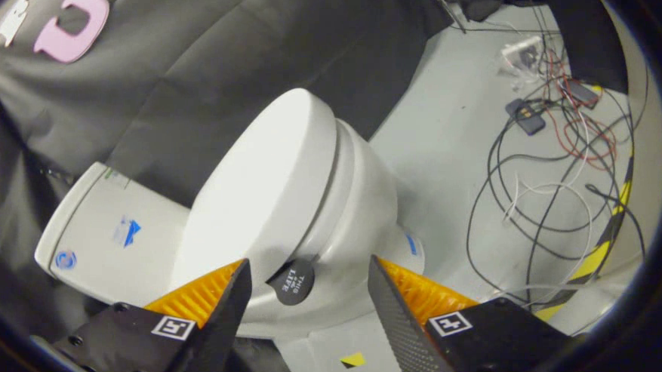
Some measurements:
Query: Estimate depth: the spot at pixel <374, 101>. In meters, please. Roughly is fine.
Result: 0.80
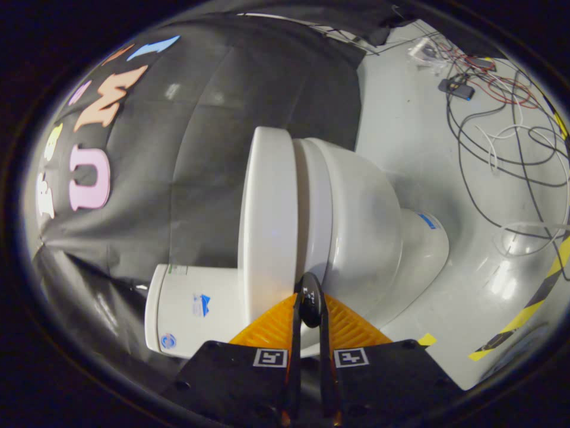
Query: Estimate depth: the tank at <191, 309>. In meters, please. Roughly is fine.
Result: 0.39
